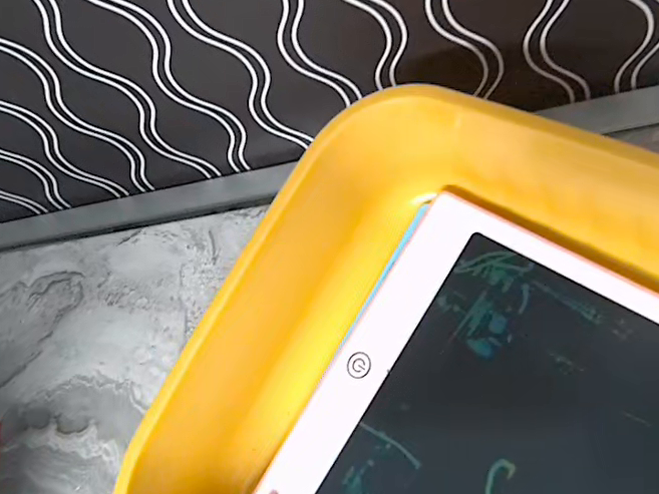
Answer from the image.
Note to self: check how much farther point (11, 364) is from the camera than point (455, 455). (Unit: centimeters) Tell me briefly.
Relative to point (455, 455), point (11, 364) is further back by 17.1 cm.
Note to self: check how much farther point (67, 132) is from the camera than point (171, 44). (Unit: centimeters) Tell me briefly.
Relative to point (171, 44), point (67, 132) is further back by 7.5 cm.
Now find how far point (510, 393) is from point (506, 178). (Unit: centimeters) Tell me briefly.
In the real scene, point (506, 178) and point (510, 393) are separated by 9.4 cm, point to point.
